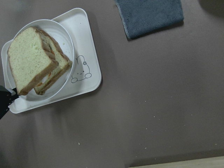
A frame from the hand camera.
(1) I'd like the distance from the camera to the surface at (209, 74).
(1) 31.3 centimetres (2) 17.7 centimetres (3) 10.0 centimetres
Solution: 1
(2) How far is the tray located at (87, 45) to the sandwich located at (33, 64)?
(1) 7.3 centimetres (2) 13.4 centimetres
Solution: 2
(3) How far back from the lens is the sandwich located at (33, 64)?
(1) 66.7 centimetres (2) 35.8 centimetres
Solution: 2
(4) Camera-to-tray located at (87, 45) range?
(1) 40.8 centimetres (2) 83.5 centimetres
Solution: 1
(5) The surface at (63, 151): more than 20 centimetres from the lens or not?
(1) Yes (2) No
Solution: 1
